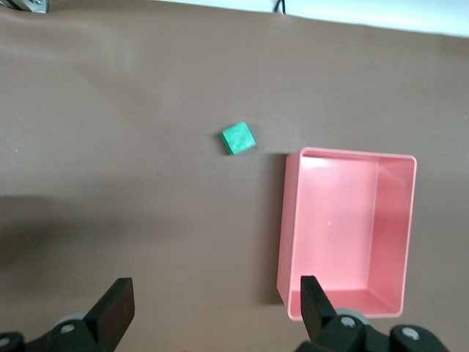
required lateral move for the green cube: right
Up/down to aim the fingers at the green cube (camera frame): up
the green cube distance from lens: 537 mm
